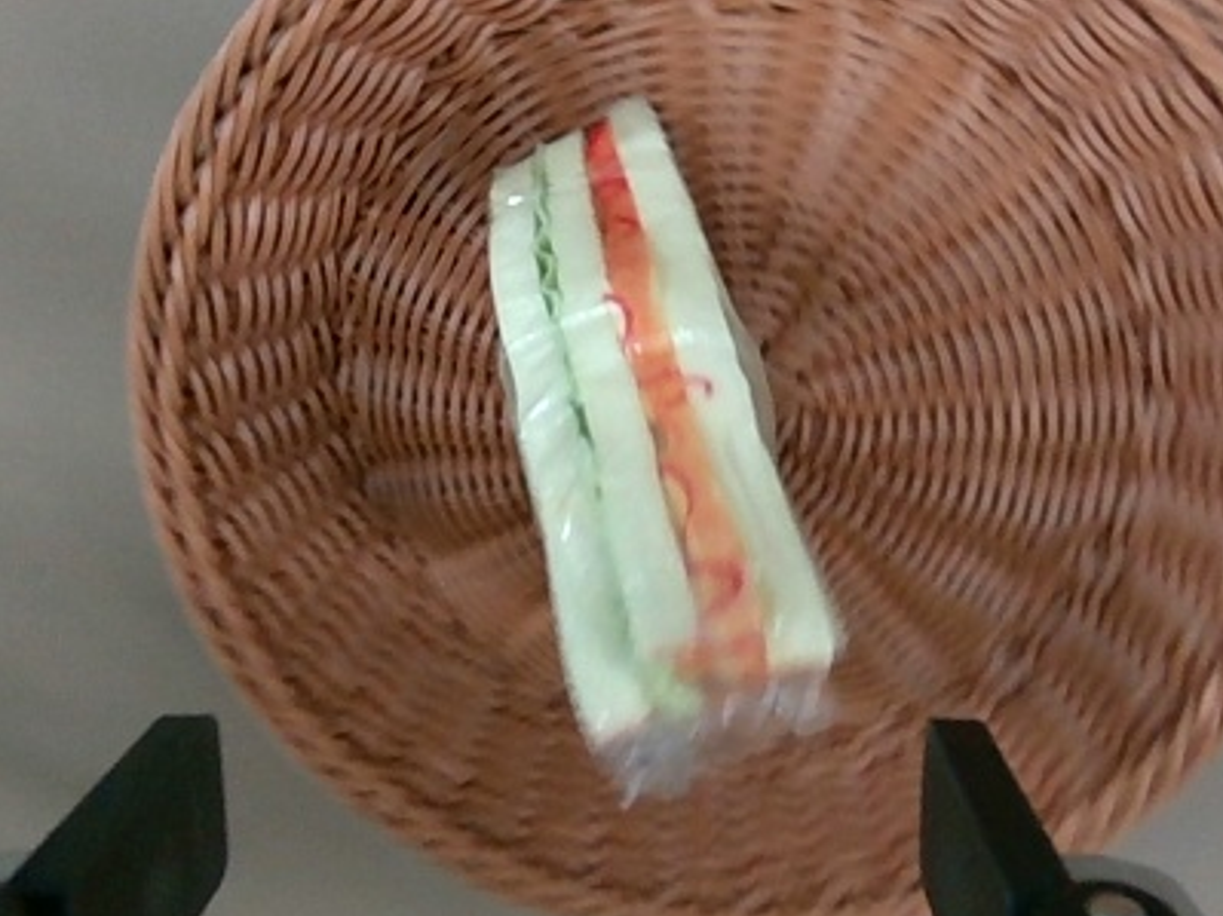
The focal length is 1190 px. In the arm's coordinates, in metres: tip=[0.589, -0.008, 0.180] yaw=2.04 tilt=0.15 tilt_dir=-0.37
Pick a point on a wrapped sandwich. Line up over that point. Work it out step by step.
Wrapped sandwich: pixel (648, 451)
Spot straight below the gripper: (638, 555)
Error right in the picture ≈ 0.000 m
Error up in the picture ≈ 0.013 m
Picture right, in the arm's axes = (cos(yaw), sin(yaw)) = (cos(2.04), sin(2.04)) = (-0.452, 0.892)
Picture up, in the arm's axes = (-sin(yaw), cos(yaw)) = (-0.892, -0.452)
Move = error right × picture right + error up × picture up = 0.000 × (-0.452, 0.892) + 0.013 × (-0.892, -0.452) = (-0.012, -0.006) m
Target = tip + move = (0.589, -0.008) + (-0.012, -0.006) = (0.577, -0.014) m
Length of the move = √((-0.012)² + (-0.006)²) = 0.013 m
Lined up before moving (within 0.02 m)? 0.013 < 0.02, so yes
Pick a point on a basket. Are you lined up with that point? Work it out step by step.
Basket: pixel (1062, 191)
Spot straight below the gripper: (638, 555)
Error right in the picture ≈ 0.096 m
Error up in the picture ≈ 0.054 m
Picture right, in the arm's axes = (cos(yaw), sin(yaw)) = (cos(2.04), sin(2.04)) = (-0.452, 0.892)
Picture up, in the arm's axes = (-sin(yaw), cos(yaw)) = (-0.892, -0.452)
Move = error right × picture right + error up × picture up = 0.096 × (-0.452, 0.892) + 0.054 × (-0.892, -0.452) = (-0.092, 0.061) m
Target = tip + move = (0.589, -0.008) + (-0.092, 0.061) = (0.497, 0.053) m
Length of the move = √((-0.092)² + 0.061²) = 0.110 m
Lined up (within 0.02 m)? 0.110 ≥ 0.02, so no
